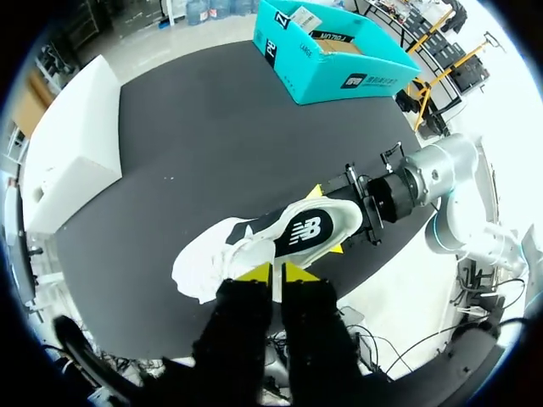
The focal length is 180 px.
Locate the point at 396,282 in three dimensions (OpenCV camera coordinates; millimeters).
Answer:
(1073, 728, 1182)

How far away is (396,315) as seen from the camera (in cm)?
114.2

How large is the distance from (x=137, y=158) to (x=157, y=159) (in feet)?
0.168

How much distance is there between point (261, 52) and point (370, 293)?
1.573 m

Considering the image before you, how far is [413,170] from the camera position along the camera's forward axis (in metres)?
0.228

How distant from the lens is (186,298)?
0.848 feet

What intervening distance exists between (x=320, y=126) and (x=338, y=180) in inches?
5.81

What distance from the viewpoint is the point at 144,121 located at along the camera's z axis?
0.946 ft

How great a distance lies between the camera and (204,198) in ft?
0.959

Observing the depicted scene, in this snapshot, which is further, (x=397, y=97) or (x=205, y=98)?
(x=397, y=97)

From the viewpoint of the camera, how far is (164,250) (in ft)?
0.870

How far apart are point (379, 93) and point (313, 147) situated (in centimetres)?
32.0

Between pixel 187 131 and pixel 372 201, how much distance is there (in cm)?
35.9

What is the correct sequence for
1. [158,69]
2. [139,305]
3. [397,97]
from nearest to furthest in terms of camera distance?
1. [139,305]
2. [158,69]
3. [397,97]

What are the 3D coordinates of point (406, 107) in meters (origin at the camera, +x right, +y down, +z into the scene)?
(1.622, -1.142, 1.526)

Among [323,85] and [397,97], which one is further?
[397,97]

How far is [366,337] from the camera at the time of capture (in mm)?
706

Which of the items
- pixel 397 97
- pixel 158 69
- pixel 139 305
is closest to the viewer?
pixel 139 305

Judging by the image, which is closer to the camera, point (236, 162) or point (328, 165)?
point (236, 162)

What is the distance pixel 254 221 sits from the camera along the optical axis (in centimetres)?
25.0

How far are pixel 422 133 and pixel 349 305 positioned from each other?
80.81 inches

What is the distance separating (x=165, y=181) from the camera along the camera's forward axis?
283 mm

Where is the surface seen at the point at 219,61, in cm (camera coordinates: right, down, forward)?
(-14.3, -35.9, 34.4)
